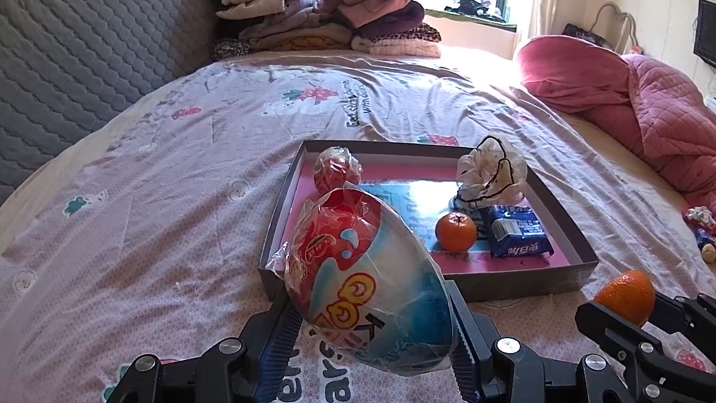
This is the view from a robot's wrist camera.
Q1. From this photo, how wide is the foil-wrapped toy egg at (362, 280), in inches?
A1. Somewhere near 1.7 in.

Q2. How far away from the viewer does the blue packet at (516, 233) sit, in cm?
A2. The blue packet at (516, 233) sits about 26.6 cm away.

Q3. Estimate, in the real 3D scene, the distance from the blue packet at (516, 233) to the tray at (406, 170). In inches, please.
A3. That's roughly 6.9 in.

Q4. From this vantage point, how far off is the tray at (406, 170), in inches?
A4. Estimated at 15.6 in.

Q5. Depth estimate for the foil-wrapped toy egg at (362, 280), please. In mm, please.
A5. I'd estimate 85 mm.

